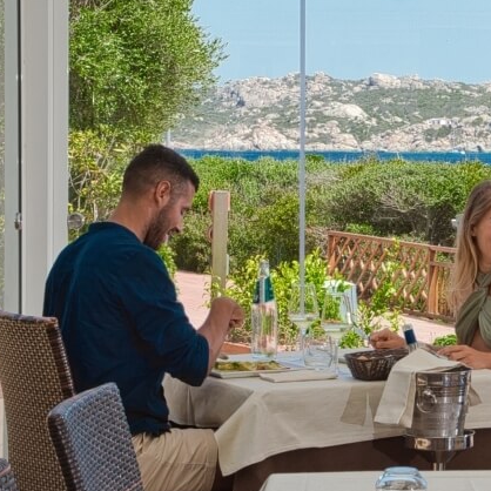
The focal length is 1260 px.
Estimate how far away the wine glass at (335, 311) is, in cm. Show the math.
Opposite edges: (339, 280), (337, 341)
True size ≈ 20.3 cm
Apparent size = √((339 - 337)² + (341 - 280)²) = 61 px
Depth = focal length × true size / apparent size = 1260 × 20.3 / 61 = 419.3 cm
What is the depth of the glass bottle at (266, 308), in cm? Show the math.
Opposite edges: (263, 258), (265, 356)
True size ≈ 33.1 cm
Apparent size = √((265 - 263)² + (356 - 258)²) = 98 px
Depth = focal length × true size / apparent size = 1260 × 33.1 / 98 = 425.6 cm
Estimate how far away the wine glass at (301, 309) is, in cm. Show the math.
Opposite edges: (306, 282), (301, 337)
True size ≈ 18.6 cm
Apparent size = √((306 - 301)² + (337 - 282)²) = 55 px
Depth = focal length × true size / apparent size = 1260 × 18.6 / 55 = 426.1 cm
